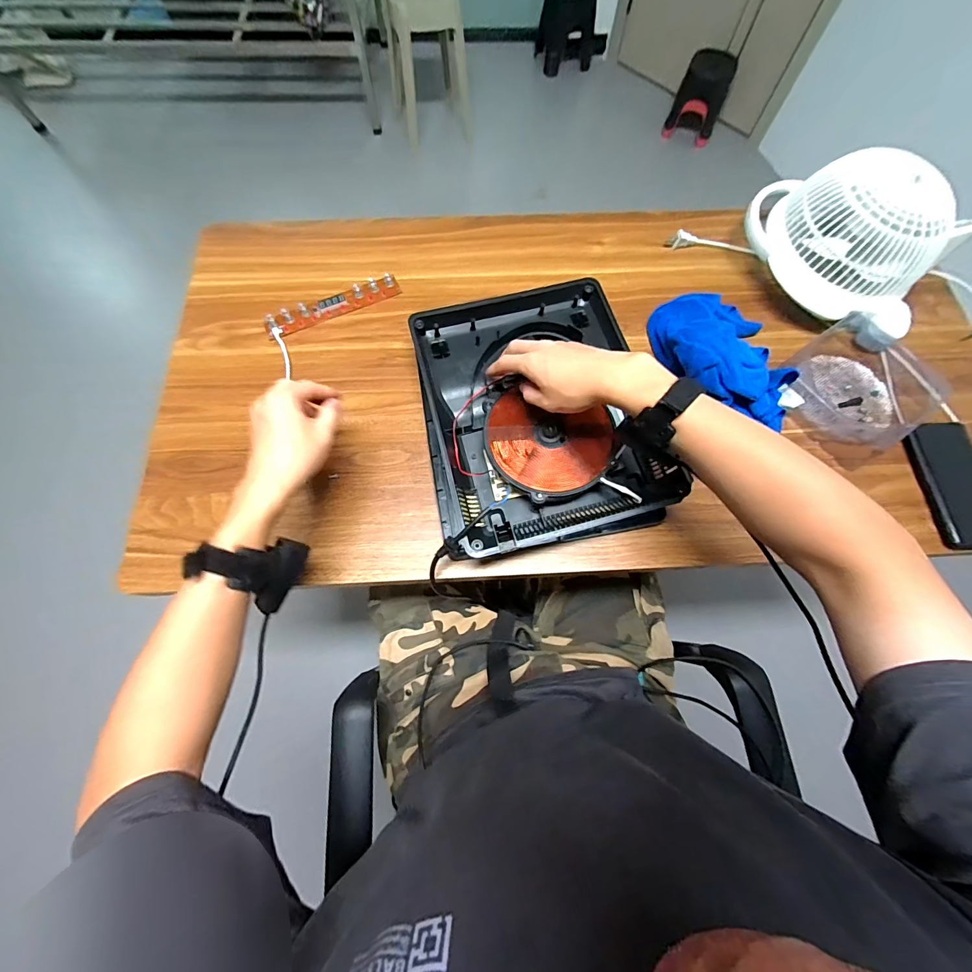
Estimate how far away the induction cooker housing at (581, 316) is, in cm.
53.7
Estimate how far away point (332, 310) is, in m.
0.61
